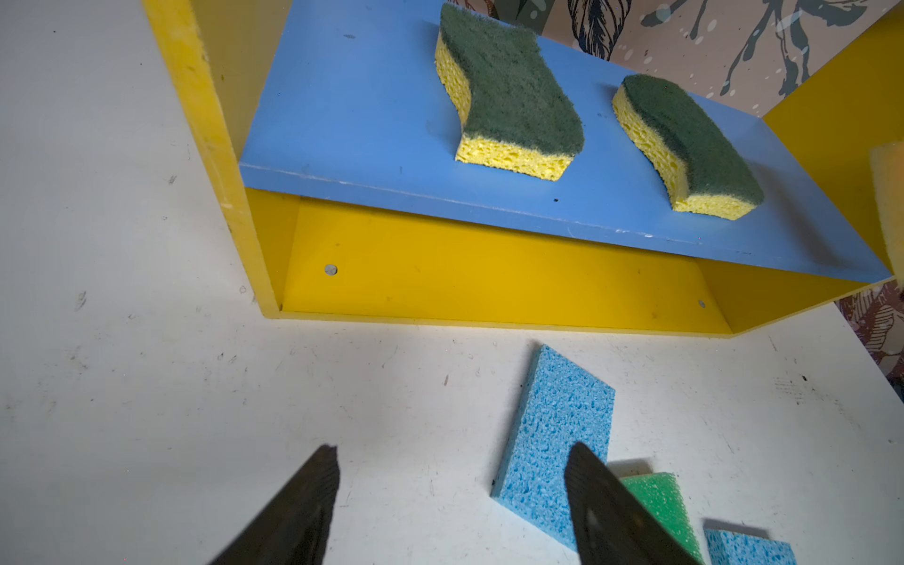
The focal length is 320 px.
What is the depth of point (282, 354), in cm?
22.8
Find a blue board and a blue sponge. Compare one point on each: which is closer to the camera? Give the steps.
Blue board: pixel (356, 130), depth ~ 15.1 cm
Blue sponge: pixel (563, 415), depth ~ 25.6 cm
Depths: 15.1 < 25.6
Closer: blue board
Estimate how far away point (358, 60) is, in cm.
17.9
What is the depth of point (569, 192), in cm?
18.1
